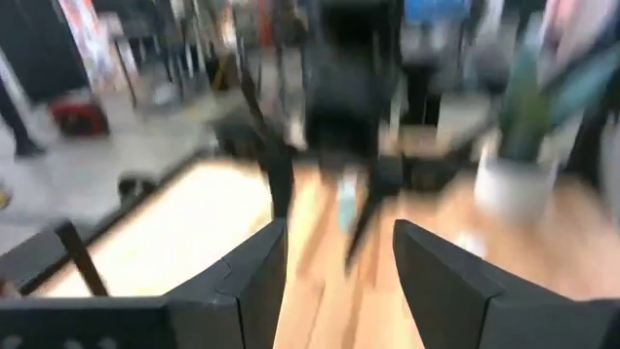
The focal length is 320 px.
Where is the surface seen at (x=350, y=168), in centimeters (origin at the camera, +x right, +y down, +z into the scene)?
(3.1, -0.5, 24.6)

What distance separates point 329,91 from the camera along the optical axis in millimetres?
208

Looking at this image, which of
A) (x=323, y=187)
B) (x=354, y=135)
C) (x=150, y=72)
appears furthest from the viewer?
(x=150, y=72)

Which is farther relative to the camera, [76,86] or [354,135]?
[76,86]

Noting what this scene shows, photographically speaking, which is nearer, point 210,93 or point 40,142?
point 40,142

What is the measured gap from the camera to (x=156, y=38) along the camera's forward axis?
3.857 metres

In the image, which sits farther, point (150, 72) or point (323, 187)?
point (150, 72)

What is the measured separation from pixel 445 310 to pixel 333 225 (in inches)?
16.05

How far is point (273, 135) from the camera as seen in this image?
246 mm

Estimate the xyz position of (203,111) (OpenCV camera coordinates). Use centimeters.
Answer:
(-130.0, -76.6, 385.4)

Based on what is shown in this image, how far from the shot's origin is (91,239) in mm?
469

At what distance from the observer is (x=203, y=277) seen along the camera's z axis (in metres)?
0.065

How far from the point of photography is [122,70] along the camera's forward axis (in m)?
3.901

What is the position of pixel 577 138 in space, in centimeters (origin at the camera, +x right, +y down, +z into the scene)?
(41.7, -5.6, 48.3)

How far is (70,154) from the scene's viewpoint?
9.779ft

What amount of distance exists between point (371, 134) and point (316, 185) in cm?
35.5

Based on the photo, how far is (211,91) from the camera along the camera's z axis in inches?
169.99

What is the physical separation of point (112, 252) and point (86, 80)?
4.138m

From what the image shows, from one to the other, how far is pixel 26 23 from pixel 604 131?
452.5 cm

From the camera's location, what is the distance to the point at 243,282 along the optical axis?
6.3 cm

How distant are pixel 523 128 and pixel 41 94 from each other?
444.3 cm

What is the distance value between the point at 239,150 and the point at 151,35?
14.345 feet

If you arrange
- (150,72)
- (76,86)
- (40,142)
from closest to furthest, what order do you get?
(40,142) → (76,86) → (150,72)
